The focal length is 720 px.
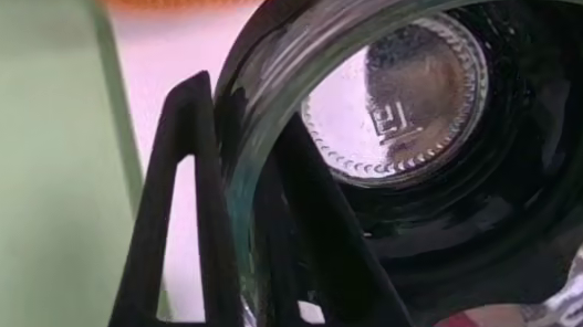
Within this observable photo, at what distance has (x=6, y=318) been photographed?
15.54 inches

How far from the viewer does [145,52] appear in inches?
20.23

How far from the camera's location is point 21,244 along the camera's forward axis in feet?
1.33

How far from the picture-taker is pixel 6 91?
404 mm

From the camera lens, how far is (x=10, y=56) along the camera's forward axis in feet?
1.34

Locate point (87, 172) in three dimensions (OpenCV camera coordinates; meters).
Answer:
(-0.135, 0.007, 0.457)

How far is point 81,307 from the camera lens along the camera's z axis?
0.44m

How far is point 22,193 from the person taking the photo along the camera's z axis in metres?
0.41

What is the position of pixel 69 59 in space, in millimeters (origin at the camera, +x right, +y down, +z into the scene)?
(-146, -68, 450)

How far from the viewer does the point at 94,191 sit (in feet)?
1.51

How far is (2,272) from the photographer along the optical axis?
1.296ft
